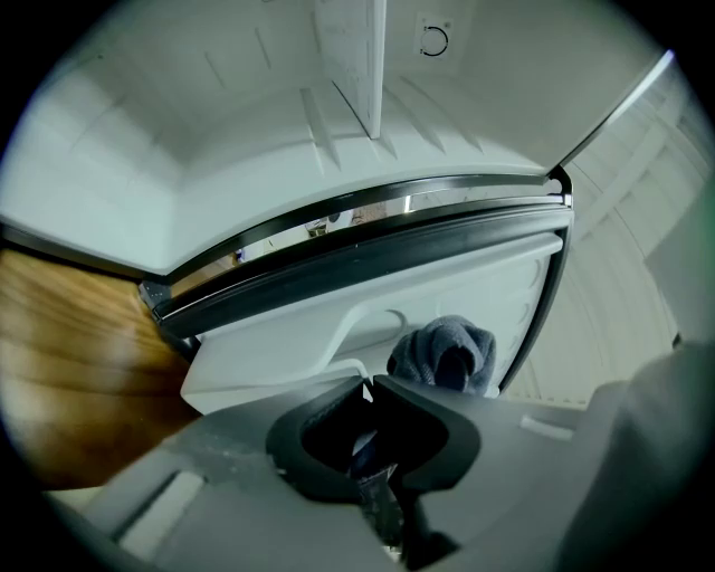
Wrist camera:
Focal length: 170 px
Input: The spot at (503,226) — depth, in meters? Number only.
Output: 0.103
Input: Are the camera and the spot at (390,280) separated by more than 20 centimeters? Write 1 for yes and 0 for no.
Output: 0
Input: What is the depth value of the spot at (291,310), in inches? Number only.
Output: 4.4
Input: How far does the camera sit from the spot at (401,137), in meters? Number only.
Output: 0.101
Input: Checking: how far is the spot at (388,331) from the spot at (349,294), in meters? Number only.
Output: 0.059
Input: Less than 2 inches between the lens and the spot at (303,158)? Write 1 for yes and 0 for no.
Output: 0
